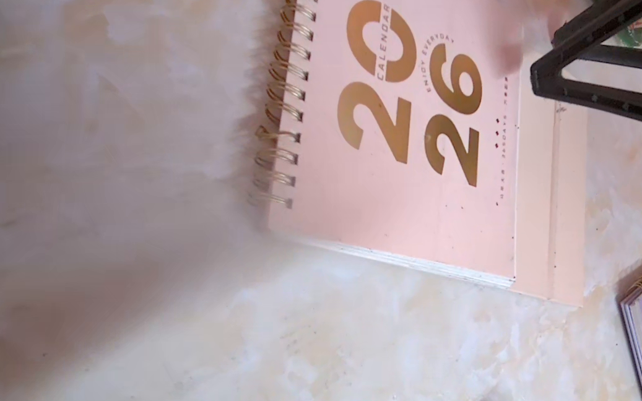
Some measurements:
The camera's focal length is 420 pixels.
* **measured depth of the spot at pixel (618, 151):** 28.7 cm
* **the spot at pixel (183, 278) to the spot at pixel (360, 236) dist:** 6.7 cm
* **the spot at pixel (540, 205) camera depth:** 23.9 cm
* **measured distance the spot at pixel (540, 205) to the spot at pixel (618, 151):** 11.3 cm
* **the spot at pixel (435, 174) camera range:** 19.8 cm
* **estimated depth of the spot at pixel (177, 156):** 17.0 cm
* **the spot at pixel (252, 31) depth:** 19.2 cm
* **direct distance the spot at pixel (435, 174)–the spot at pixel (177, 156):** 10.9 cm
